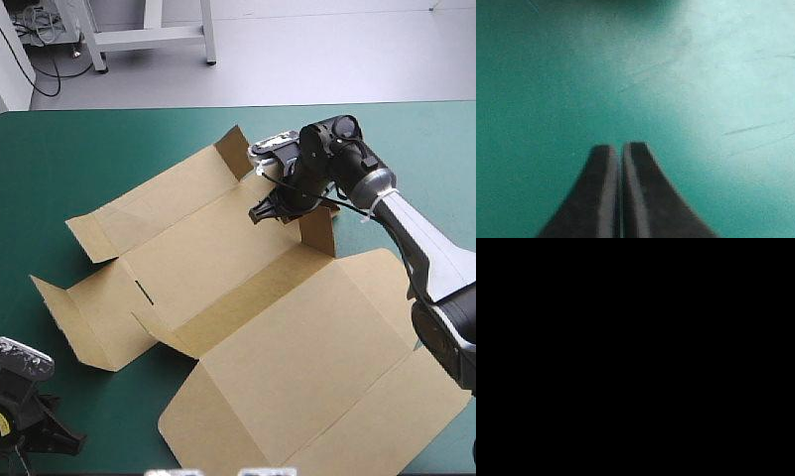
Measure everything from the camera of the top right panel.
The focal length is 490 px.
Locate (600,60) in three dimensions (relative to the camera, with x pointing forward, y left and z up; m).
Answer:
(0.190, 0.014, 0.023)

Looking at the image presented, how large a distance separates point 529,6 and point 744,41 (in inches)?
3.36

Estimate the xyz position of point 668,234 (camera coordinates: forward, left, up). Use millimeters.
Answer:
(81, -5, -18)

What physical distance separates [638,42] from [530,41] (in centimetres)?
4.3

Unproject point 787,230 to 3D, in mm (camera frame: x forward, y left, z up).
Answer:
(188, -54, -39)

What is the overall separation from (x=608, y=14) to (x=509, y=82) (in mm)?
48

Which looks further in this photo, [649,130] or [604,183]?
[649,130]

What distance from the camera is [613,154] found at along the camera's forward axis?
0.366ft

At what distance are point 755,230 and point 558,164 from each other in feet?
0.250

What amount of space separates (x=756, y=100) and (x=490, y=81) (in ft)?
0.338

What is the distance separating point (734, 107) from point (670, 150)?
0.029 m

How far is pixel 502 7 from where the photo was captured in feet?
0.627

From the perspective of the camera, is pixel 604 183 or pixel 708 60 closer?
pixel 604 183

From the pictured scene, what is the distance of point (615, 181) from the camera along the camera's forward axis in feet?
0.326

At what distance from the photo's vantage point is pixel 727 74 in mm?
187

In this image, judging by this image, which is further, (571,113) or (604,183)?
(571,113)

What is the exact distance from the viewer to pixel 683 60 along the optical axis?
18.8 centimetres

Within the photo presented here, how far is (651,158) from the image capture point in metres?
0.109

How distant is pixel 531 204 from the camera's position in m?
0.194

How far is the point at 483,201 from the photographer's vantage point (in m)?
0.195

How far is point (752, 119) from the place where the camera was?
187mm
